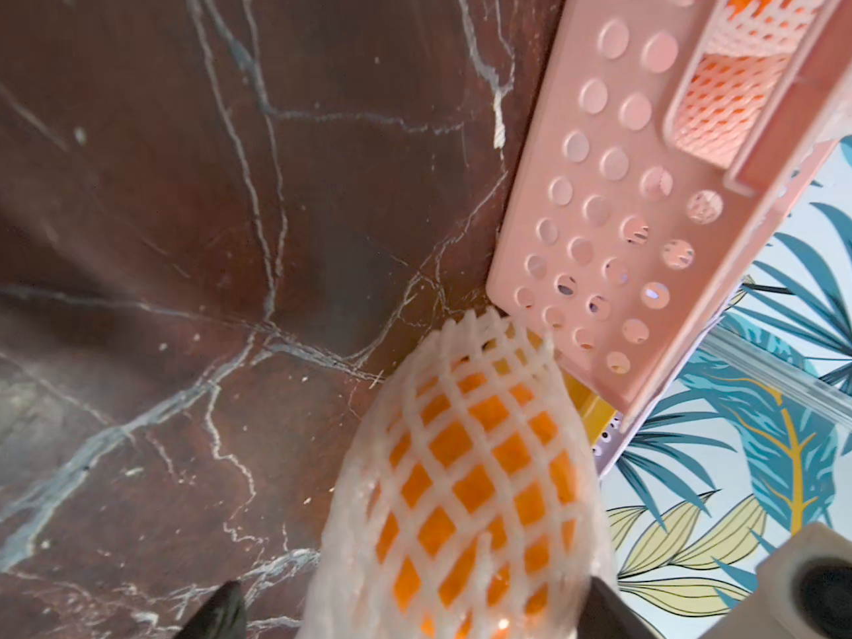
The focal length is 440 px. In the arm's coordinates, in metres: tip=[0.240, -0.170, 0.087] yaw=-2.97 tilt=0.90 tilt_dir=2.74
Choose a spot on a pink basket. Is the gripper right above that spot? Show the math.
Pink basket: pixel (632, 238)
Going straight down, the gripper lands at: (224, 391)
Offset right in the picture ≈ 0.121 m
Offset up in the picture ≈ 0.012 m
Picture right, in the arm's axes = (cos(yaw), sin(yaw)) = (cos(-2.97), sin(-2.97)) = (-0.985, -0.171)
Picture up, in the arm's axes = (-sin(yaw), cos(yaw)) = (0.171, -0.985)
Move = offset right × picture right + offset up × picture up = 0.121 × (-0.985, -0.171) + 0.012 × (0.171, -0.985) = (-0.117, -0.033) m
New position = tip + move = (0.240, -0.170) + (-0.117, -0.033) = (0.123, -0.203) m
Length of the move = √((-0.117)² + (-0.033)²) = 0.122 m
Lined up (within 0.02 m)? 0.122 ≥ 0.02, so no
